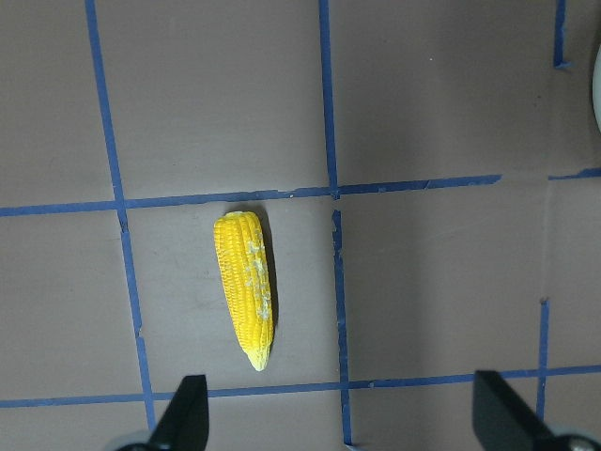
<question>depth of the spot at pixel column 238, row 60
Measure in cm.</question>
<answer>45.6 cm</answer>
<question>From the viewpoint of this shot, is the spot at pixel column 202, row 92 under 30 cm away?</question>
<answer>no</answer>
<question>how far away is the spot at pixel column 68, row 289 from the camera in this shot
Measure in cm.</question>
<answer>50.7 cm</answer>
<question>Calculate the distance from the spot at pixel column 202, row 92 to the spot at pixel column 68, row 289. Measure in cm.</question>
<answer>27.7 cm</answer>
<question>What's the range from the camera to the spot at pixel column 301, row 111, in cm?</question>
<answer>46.6 cm</answer>
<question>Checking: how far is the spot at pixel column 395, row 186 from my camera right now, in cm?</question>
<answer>48.3 cm</answer>
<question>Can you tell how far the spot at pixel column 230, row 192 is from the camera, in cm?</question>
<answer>48.4 cm</answer>
